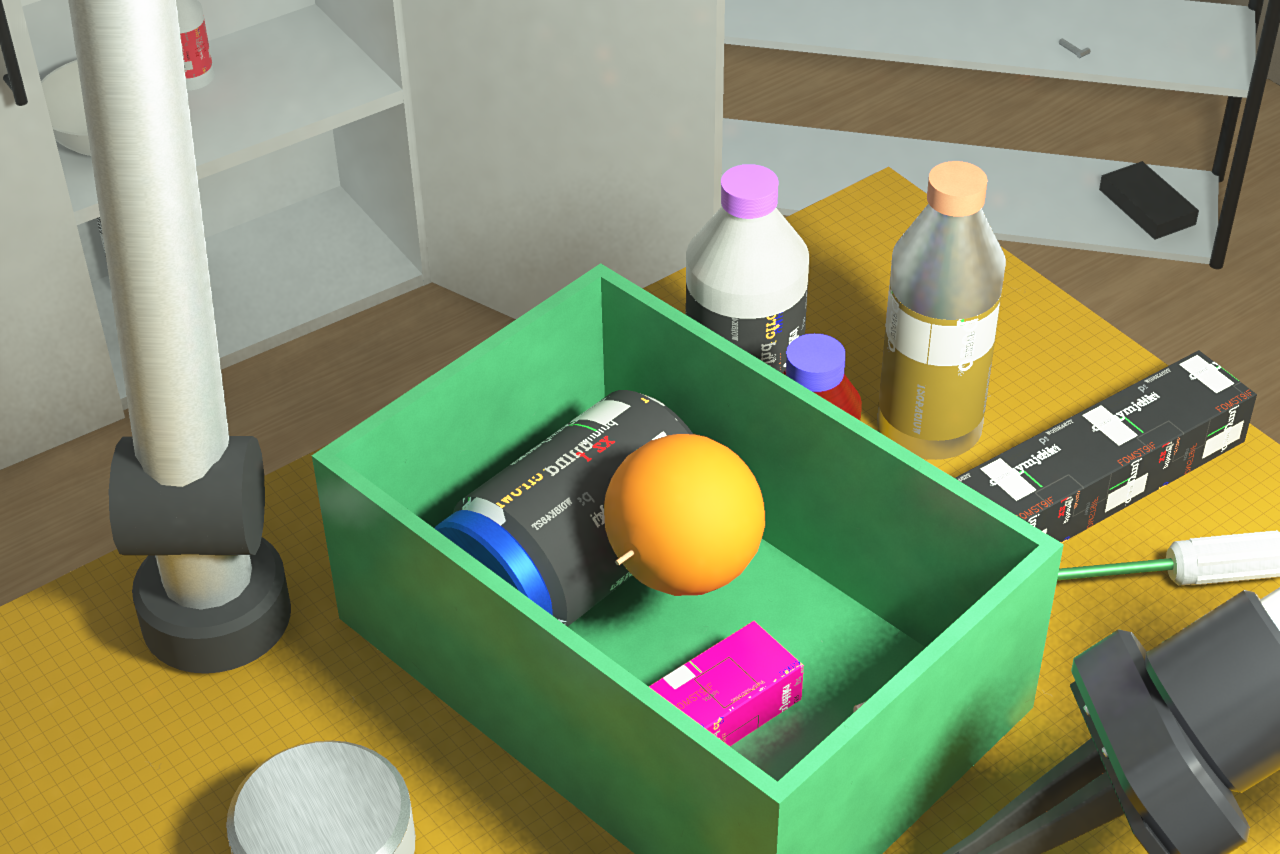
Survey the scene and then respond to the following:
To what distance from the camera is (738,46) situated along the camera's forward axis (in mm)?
2729

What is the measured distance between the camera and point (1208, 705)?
0.82 metres

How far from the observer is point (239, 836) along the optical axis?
3.164 ft

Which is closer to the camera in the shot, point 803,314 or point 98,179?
point 98,179

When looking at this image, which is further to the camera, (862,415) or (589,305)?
(862,415)

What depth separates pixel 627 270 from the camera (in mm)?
2183

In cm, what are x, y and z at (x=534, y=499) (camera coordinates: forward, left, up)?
(104.5, 5.2, -3.6)

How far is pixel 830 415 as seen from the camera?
103.8 centimetres

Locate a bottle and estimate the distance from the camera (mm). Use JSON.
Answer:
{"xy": [942, 319], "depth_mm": 1113}

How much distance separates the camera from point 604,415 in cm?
109.1

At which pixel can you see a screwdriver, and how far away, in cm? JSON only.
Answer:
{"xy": [1202, 560], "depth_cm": 109.7}

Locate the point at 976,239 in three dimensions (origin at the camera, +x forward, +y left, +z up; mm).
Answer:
(1095, -175, 97)

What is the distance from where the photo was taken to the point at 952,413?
1.16 meters

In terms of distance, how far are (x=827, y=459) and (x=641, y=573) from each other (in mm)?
115

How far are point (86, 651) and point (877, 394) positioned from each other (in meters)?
0.47

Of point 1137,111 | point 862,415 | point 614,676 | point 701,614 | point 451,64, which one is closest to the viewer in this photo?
point 614,676

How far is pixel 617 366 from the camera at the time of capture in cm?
115.1

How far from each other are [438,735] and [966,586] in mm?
271

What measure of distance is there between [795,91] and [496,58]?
2.131 feet
